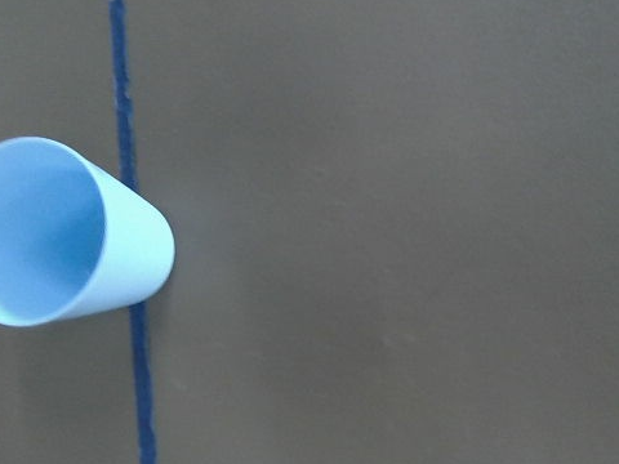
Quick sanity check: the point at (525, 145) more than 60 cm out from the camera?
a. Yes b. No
b. No
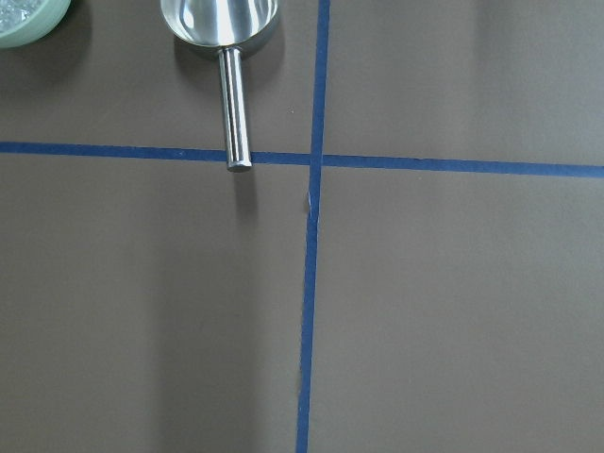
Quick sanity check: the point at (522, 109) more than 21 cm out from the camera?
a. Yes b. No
a. Yes
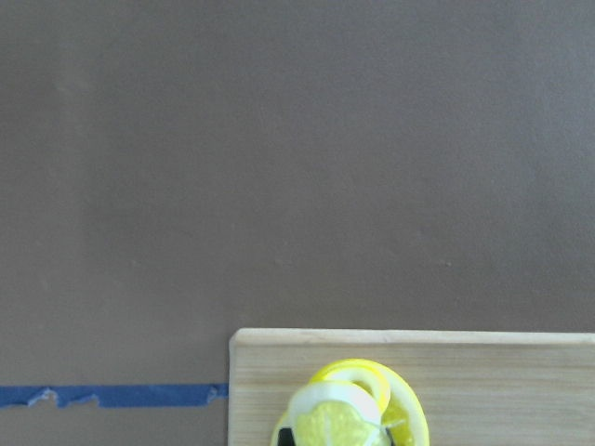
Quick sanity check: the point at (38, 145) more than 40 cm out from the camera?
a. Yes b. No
b. No
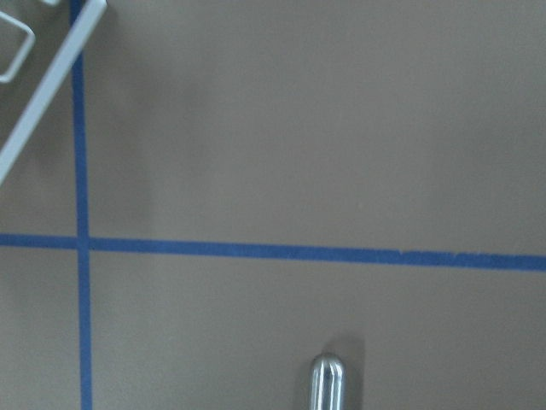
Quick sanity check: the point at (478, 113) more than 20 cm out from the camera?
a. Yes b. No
a. Yes
